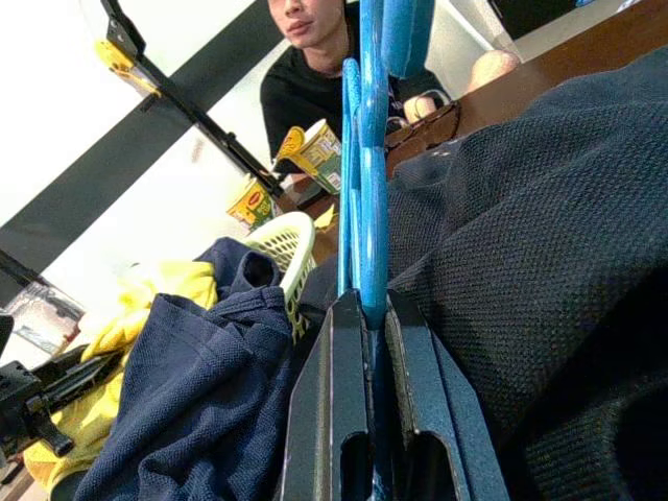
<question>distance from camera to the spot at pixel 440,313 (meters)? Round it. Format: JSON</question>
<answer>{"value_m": 0.10}</answer>
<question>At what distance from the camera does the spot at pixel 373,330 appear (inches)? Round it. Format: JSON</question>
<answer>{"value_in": 4}</answer>
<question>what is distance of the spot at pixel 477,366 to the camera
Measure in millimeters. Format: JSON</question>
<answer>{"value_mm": 90}</answer>
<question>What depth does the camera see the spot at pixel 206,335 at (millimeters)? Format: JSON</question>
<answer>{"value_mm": 250}</answer>
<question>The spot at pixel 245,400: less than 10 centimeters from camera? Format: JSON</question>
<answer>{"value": false}</answer>
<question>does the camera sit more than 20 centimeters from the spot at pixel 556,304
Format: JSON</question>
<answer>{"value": false}</answer>
